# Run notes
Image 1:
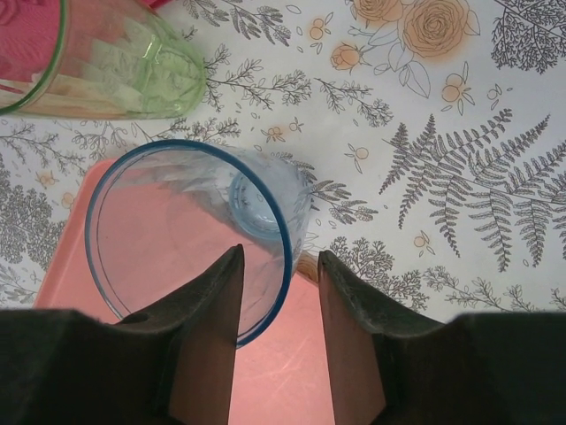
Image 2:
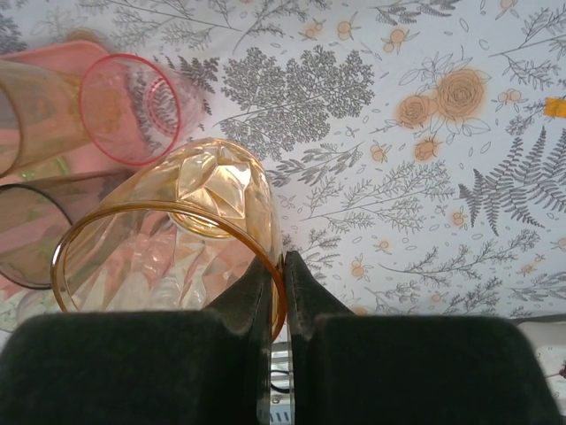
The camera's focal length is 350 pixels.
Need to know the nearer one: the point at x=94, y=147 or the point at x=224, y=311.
The point at x=224, y=311
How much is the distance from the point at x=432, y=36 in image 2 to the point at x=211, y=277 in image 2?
Approximately 281 mm
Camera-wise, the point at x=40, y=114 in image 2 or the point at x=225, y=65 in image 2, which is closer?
The point at x=40, y=114 in image 2
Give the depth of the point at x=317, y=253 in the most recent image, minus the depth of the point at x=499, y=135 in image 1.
169 mm
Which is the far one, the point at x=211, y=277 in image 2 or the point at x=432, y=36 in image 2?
The point at x=432, y=36 in image 2
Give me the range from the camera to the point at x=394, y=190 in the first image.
Approximately 241 mm
